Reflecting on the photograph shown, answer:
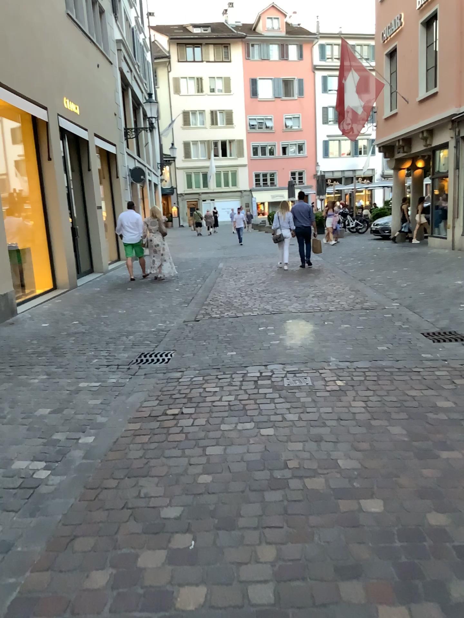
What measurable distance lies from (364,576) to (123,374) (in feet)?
10.0

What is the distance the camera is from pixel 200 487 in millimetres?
2547

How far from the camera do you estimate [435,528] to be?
209cm

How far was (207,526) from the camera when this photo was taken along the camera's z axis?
2.22 m

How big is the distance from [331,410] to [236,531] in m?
1.41

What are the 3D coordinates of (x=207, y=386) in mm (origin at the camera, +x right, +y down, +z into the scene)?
(-184, 669, 4070)

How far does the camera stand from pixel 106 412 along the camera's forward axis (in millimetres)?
3666

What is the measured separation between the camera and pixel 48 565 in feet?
6.77

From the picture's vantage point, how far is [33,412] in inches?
146

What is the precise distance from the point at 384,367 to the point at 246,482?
2.11 meters

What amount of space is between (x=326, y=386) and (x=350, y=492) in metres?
1.51

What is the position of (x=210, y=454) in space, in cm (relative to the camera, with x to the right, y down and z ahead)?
(-12, 86, 291)

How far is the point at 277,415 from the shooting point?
338 cm

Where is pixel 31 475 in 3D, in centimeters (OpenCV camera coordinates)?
(-110, 96, 283)

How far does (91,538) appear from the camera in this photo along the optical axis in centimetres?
222

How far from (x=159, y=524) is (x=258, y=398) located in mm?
1566

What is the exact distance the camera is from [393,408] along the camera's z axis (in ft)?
11.0
